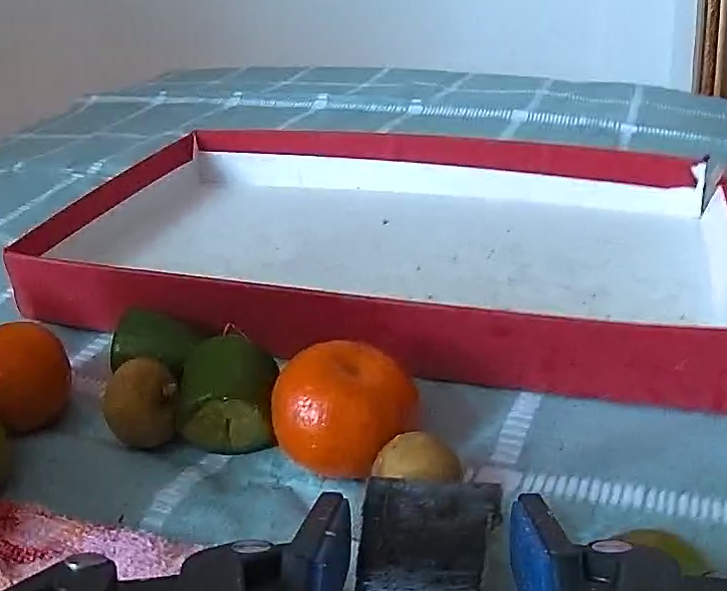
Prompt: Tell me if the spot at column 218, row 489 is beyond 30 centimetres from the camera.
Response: no

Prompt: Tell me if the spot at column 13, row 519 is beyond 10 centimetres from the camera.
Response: yes

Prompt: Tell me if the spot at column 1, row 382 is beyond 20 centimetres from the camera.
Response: yes

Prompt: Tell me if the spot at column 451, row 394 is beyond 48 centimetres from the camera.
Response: no

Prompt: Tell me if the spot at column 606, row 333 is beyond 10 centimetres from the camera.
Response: yes

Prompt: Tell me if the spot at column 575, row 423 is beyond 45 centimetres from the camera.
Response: no

